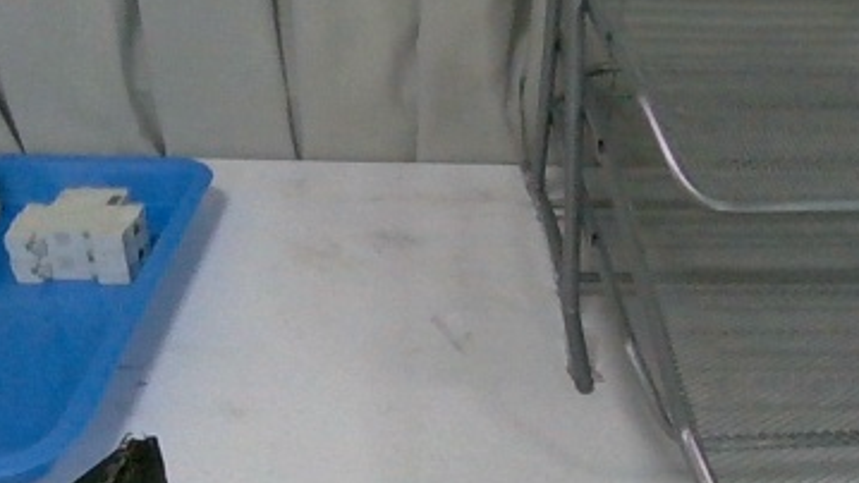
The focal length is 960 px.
1. To centre the white terminal block at (92,233) by extending the frame, which side should I extend, left or right? Return JSON.
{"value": "left"}
2. A person stands in front of the camera, facing it. Which of their hands, left or right, is nearer to the white terminal block at (92,233)? Return JSON.
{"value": "right"}
